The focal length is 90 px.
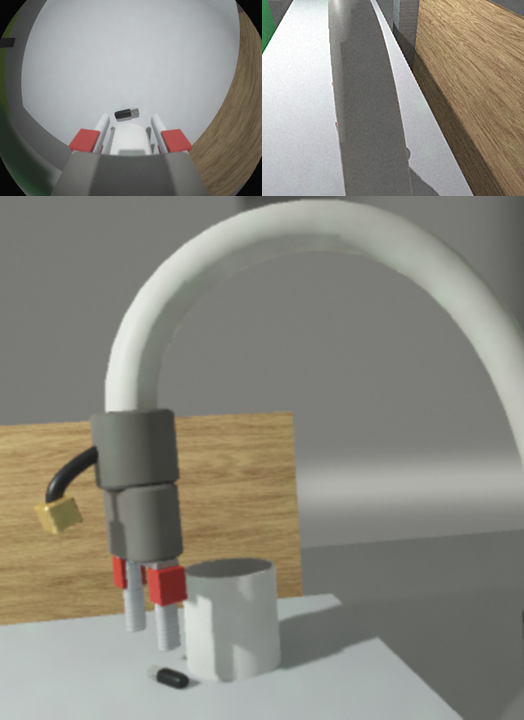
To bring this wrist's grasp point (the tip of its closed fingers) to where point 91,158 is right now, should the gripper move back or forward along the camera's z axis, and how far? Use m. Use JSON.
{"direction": "back", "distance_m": 0.087}

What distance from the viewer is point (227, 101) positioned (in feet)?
0.957

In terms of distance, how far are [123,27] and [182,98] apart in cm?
17.1

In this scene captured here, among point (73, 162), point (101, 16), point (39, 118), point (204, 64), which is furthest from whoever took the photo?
point (39, 118)

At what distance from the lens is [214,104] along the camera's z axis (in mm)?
164

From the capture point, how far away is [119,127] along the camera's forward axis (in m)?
0.168

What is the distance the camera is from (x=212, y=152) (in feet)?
0.838

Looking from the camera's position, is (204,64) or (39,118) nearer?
(204,64)

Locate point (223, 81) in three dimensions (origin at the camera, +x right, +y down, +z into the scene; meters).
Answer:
(0.246, -0.044, 0.142)

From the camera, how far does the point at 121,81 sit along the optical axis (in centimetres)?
14.8

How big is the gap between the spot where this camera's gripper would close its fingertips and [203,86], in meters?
0.172

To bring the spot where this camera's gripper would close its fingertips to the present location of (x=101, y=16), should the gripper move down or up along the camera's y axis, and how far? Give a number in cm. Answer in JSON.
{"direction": "up", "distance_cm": 18.0}

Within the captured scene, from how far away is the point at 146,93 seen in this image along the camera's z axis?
6.11 inches

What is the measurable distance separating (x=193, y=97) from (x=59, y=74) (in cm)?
28.9

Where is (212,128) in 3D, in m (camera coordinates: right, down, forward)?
(0.466, 0.175, 0.337)

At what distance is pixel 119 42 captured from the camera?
4.97 inches

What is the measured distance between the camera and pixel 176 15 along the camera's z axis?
102mm

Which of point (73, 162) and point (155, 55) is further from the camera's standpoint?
point (155, 55)

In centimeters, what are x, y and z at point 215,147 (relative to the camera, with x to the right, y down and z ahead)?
(43.9, 25.4, 26.0)

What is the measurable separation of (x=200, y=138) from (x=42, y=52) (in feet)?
2.565

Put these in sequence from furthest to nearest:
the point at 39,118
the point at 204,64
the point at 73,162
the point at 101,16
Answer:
the point at 39,118
the point at 204,64
the point at 101,16
the point at 73,162

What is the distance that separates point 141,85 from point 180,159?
0.419ft

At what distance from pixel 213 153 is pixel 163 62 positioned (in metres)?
0.519

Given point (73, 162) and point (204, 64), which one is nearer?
point (73, 162)

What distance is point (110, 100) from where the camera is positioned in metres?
0.159

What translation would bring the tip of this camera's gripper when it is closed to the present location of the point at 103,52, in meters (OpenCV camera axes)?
(-0.046, -0.108, 0.006)

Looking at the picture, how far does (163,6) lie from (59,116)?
344mm
